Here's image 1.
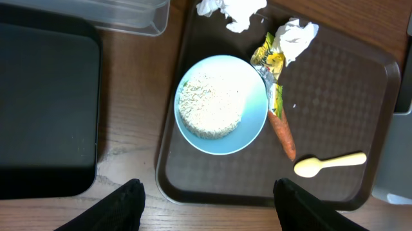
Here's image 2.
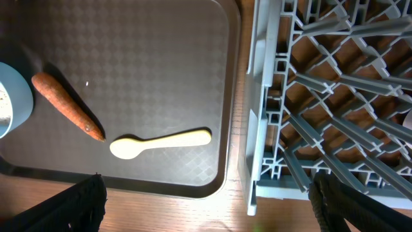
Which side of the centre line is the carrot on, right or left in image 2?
Left.
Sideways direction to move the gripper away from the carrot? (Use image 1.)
Left.
